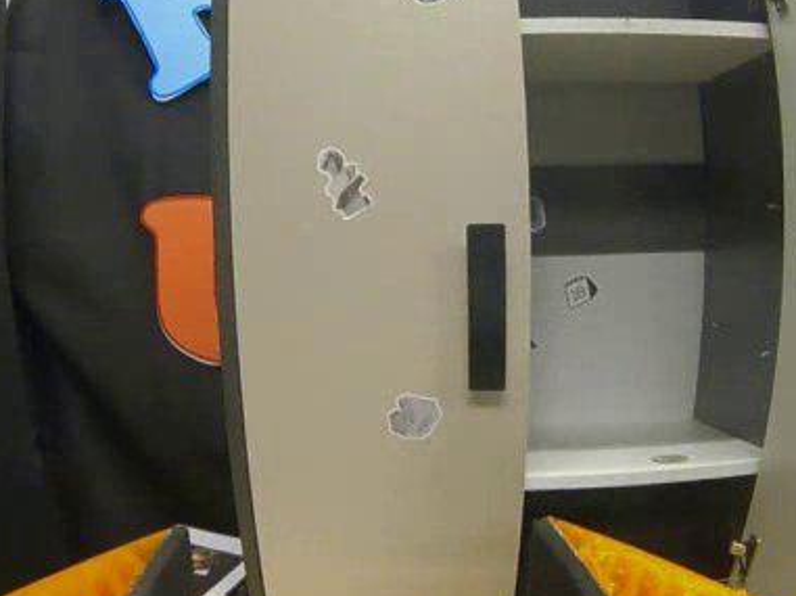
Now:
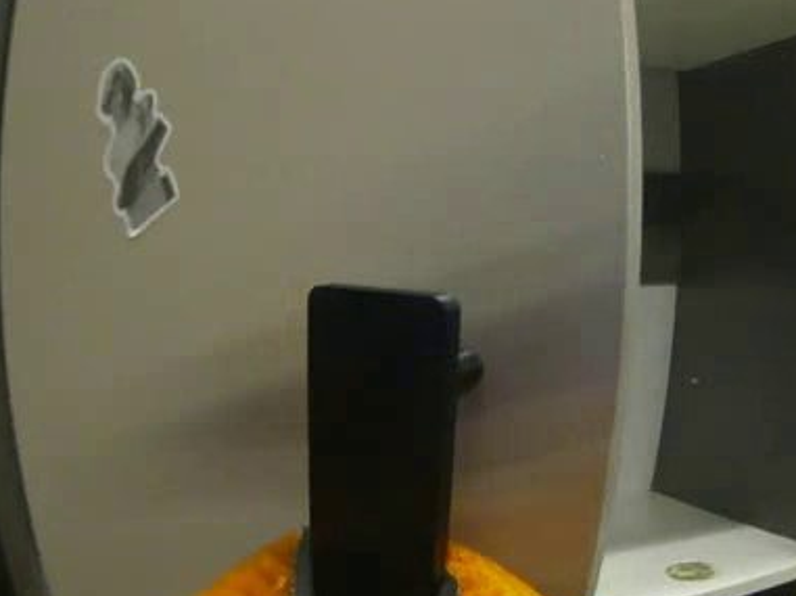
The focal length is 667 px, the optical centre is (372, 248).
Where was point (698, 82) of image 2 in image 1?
[711, 91]
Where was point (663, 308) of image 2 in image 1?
[693, 270]
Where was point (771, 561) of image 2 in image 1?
[731, 457]
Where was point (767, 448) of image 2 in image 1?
[747, 373]
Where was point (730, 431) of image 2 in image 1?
[730, 362]
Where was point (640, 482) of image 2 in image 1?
[683, 408]
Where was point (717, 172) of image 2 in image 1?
[719, 166]
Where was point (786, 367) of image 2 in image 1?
[753, 310]
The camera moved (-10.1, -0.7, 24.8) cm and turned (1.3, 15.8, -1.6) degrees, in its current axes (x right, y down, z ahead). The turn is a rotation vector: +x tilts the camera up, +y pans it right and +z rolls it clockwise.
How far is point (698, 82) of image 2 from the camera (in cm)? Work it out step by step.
In image 1: (711, 91)
Lens distortion: too large to triangulate
Depth by eye ~ 53.4 cm
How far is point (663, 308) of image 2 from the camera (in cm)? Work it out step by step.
In image 1: (693, 270)
Lens distortion: too large to triangulate
Depth by eye ~ 58.5 cm
